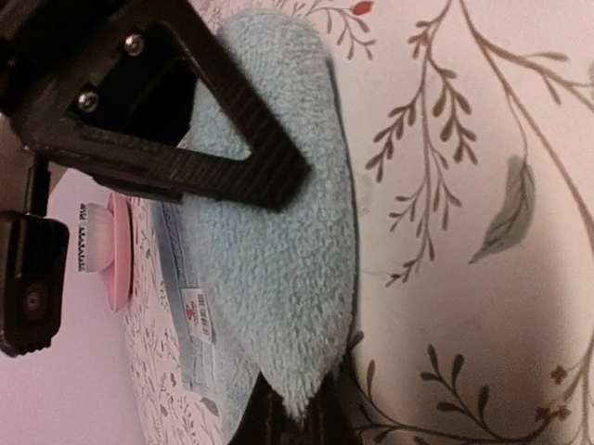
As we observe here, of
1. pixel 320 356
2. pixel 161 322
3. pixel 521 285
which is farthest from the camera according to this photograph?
pixel 161 322

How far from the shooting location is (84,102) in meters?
0.073

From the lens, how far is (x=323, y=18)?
118 mm

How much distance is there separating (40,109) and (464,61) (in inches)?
4.79

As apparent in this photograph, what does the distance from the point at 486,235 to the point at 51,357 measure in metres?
0.658

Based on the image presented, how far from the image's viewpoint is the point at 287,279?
8.5cm

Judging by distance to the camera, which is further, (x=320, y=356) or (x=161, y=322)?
(x=161, y=322)

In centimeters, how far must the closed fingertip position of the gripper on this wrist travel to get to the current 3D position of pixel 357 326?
2.7

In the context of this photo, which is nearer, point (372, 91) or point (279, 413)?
point (279, 413)

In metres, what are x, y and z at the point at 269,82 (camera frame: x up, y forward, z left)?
(0.043, 0.094, 0.008)

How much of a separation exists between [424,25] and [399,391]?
11.3 cm

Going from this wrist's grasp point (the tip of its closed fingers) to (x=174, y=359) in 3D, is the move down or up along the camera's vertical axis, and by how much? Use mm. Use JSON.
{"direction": "down", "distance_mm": 78}

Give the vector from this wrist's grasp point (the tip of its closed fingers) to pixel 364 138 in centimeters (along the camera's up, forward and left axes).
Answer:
(7.8, 0.7, -2.3)

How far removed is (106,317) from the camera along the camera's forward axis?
0.517m

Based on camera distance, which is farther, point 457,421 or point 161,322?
point 161,322

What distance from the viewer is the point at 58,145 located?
2.75 inches

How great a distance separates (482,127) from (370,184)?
40mm

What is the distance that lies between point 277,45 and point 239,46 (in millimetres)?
13

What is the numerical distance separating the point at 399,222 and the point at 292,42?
6.8cm

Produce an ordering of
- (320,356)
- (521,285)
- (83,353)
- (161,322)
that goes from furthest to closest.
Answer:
(83,353) > (161,322) > (320,356) > (521,285)

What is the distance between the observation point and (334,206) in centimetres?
9.5

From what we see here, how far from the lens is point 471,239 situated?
0.233 feet

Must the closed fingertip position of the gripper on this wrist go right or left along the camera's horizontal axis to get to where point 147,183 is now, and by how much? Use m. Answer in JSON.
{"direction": "left", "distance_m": 0.042}

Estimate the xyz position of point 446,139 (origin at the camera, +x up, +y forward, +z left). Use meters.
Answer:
(0.021, 0.077, -0.041)

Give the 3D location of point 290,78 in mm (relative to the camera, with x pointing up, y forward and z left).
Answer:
(45, 95, 1)

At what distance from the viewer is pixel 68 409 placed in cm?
40.6

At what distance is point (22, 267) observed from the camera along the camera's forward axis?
0.083 m
